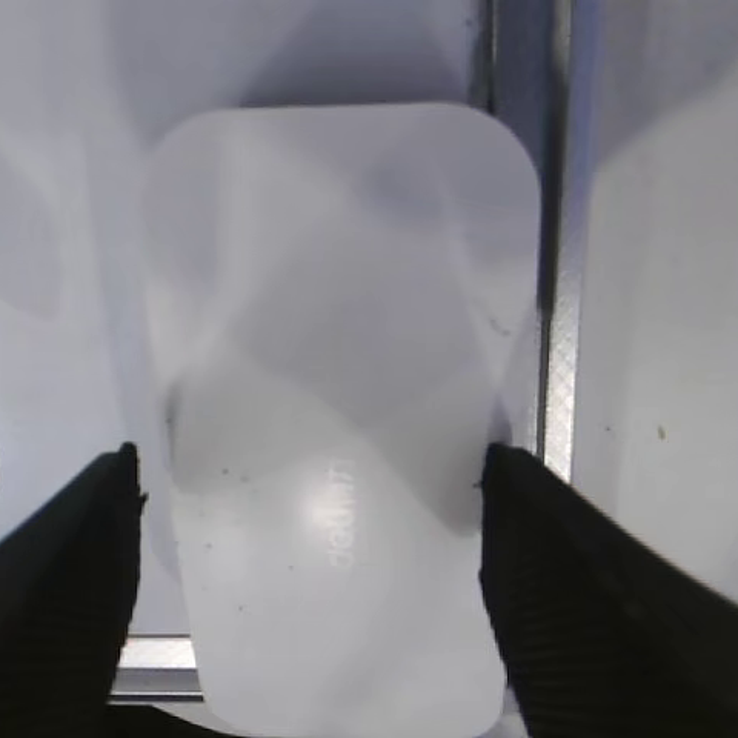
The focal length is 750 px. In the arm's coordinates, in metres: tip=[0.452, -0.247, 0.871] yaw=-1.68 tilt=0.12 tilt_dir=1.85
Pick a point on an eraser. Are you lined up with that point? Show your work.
Eraser: pixel (343, 386)
Going straight down, the gripper lands at: (313, 465)
Offset right in the image ≈ 0.004 m
Offset up in the image ≈ 0.015 m
Image right, in the arm's axes = (cos(yaw), sin(yaw)) = (cos(-1.68), sin(-1.68)) = (-0.109, -0.994)
Image up, in the arm's axes = (-sin(yaw), cos(yaw)) = (0.994, -0.109)
Move = offset right · image right + offset up · image up = 0.004 · (-0.109, -0.994) + 0.015 · (0.994, -0.109) = (0.014, -0.006) m
Goal = tip + move = (0.452, -0.247) + (0.014, -0.006) = (0.466, -0.253) m
Distance to move = √(0.014² + (-0.006)²) = 0.015 m
Lined up (within 0.02 m)? 0.015 < 0.02, so yes
